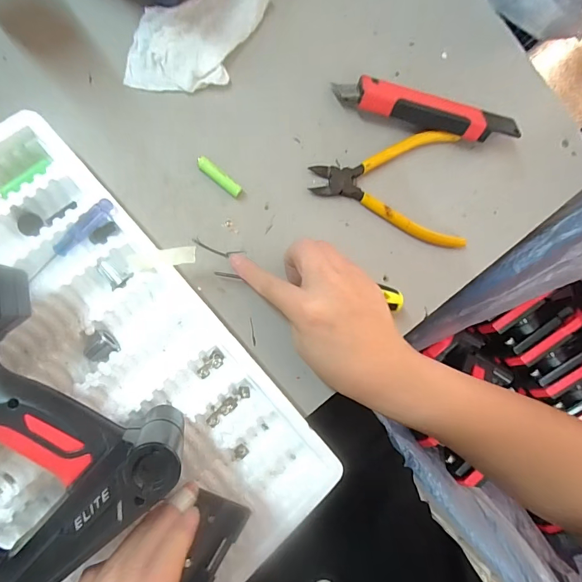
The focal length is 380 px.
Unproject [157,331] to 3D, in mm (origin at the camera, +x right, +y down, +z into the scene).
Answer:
(-105, 32, 288)

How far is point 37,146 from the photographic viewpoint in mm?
270

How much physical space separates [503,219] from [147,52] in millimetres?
356

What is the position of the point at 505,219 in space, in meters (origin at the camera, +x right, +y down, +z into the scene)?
(0.203, -0.068, 0.391)

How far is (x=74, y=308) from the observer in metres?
0.273

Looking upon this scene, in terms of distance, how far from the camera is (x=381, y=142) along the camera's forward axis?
36.1 centimetres

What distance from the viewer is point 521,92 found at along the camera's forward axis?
40.3 cm

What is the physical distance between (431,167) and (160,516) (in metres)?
0.357

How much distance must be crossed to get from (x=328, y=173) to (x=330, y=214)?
0.116ft

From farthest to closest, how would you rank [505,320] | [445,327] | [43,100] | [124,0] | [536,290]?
[505,320] > [445,327] > [536,290] > [124,0] > [43,100]

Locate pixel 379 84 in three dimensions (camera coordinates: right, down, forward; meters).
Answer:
(0.075, -0.179, 0.352)

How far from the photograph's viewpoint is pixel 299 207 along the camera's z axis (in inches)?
13.32

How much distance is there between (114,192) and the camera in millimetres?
301

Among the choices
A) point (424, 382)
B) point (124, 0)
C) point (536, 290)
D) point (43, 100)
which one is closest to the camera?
point (424, 382)

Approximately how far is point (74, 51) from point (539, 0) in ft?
1.406

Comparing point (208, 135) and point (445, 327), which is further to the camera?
point (445, 327)

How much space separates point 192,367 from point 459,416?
196mm

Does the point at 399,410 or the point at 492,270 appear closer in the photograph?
the point at 399,410

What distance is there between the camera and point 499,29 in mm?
409

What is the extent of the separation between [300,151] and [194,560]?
1.024 ft

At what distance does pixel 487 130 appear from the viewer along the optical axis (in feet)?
1.203

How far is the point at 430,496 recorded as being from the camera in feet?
1.804

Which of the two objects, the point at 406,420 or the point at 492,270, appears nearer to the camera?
the point at 406,420
